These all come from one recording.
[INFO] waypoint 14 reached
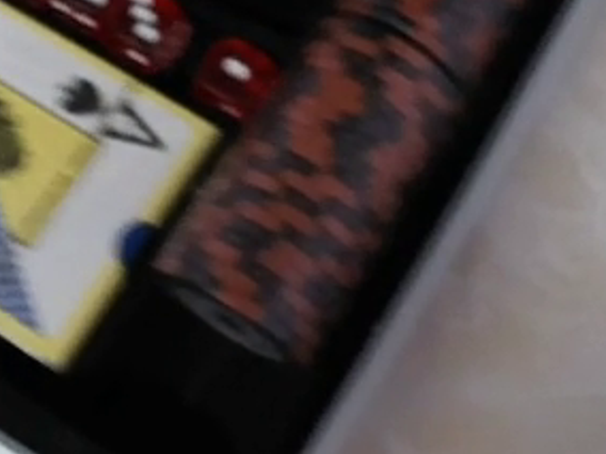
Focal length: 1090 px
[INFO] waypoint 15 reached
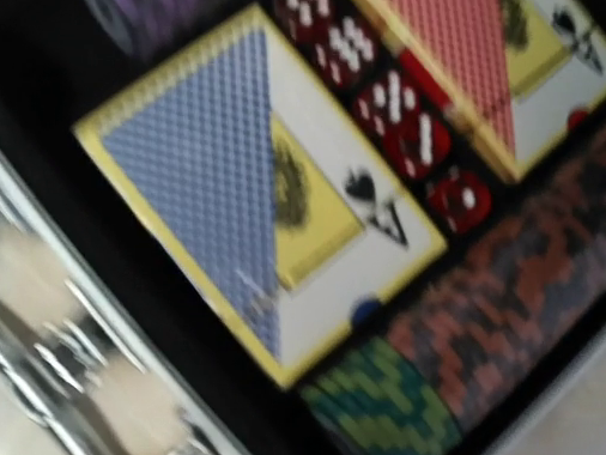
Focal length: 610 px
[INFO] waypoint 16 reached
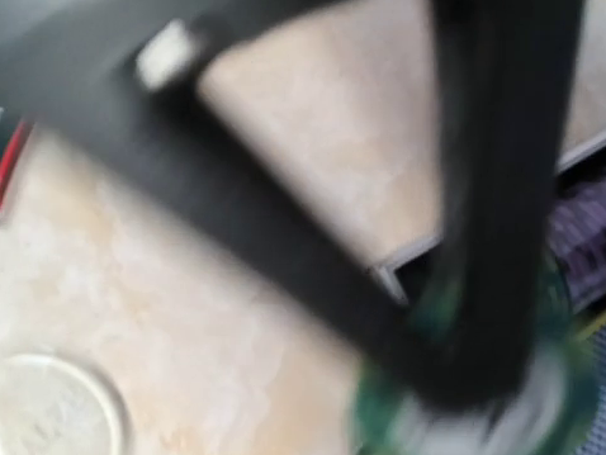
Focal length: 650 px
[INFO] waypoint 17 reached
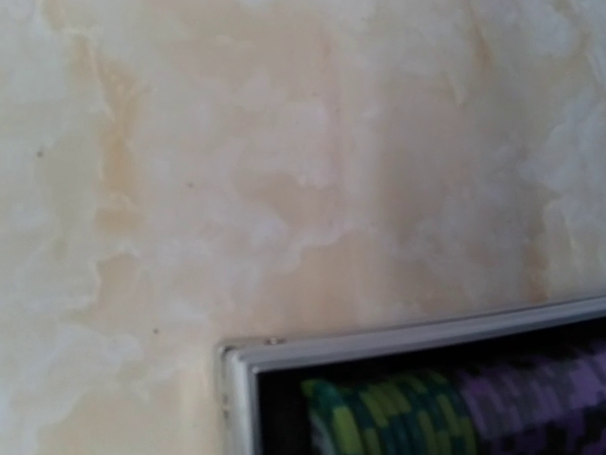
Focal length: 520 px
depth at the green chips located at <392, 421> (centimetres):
10.7
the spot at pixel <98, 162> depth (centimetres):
13.3
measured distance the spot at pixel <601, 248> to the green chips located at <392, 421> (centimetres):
13.1
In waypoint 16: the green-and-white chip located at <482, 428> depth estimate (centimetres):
8.9
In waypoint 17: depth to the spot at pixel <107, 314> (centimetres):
12.9
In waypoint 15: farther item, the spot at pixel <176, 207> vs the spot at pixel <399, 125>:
spot at pixel <399, 125>
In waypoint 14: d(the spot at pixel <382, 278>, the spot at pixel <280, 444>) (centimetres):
4.1
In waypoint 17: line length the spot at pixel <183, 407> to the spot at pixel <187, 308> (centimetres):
2.7
